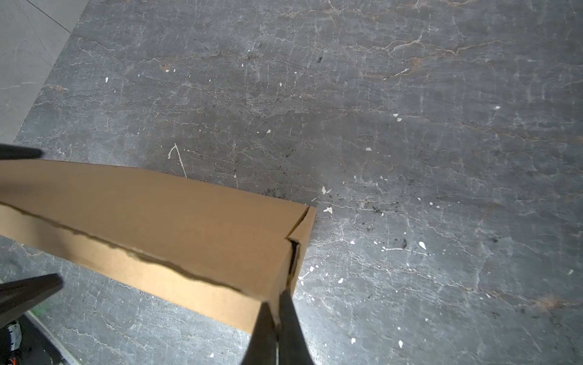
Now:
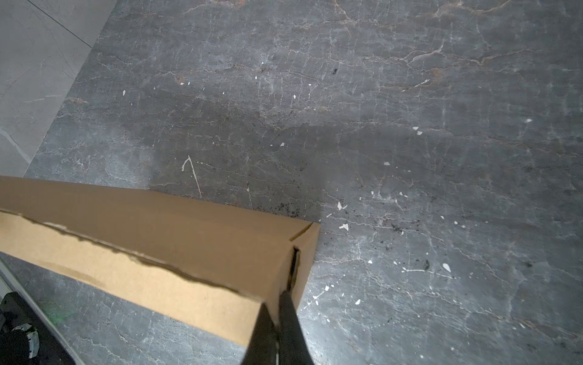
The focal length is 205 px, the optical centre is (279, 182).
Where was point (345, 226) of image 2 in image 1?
[329, 210]
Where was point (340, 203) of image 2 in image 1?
[324, 188]
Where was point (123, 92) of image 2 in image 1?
[106, 79]
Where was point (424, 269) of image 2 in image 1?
[401, 248]
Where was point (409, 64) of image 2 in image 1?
[390, 53]
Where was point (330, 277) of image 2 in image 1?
[314, 258]
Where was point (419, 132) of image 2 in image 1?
[399, 119]
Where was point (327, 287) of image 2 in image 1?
[312, 268]
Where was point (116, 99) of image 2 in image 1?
[99, 87]
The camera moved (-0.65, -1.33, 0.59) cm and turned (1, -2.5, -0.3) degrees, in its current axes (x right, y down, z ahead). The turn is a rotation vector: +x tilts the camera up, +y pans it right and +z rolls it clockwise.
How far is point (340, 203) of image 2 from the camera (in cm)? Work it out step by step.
Same point in image 1: (324, 188)
Lens distortion: small
Corrected for the turn = (324, 188) rotated by (-1, 2.5, 0.3) degrees = (333, 192)
Shift in y = 192 - 203 = -11 px
Pixels from centre = 192 - 182 = 10 px
Depth = (focal length * move down - pixels from centre * move ahead) / shift = (205 * (-1.33) - 10 * 0.59) / (-11) = (-272.65 - 5.9) / (-11) = -278.55 / (-11) = 25.3 cm
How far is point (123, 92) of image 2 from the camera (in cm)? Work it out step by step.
Same point in image 1: (106, 79)
Lens distortion: small, but non-square pixels can throw off triangulation
Estimated depth: about 38.9 cm
